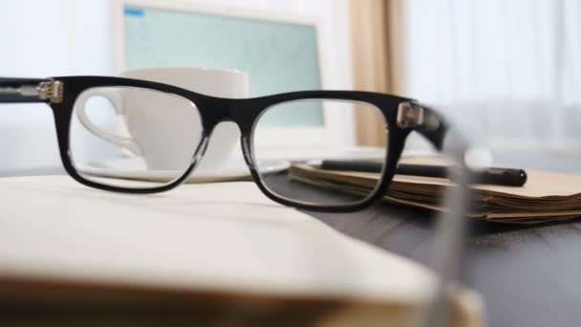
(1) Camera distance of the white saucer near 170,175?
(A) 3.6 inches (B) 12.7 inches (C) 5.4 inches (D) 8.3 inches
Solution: (B) 12.7 inches
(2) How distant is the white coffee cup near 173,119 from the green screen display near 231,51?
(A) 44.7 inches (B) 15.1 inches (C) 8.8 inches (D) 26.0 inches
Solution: (B) 15.1 inches
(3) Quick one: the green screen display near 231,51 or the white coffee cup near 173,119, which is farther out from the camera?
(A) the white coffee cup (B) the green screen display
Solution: (B) the green screen display
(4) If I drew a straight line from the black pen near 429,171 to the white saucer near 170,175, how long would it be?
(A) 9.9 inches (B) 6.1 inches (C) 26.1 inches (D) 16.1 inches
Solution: (B) 6.1 inches
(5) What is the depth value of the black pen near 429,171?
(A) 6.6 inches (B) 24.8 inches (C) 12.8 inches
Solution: (C) 12.8 inches
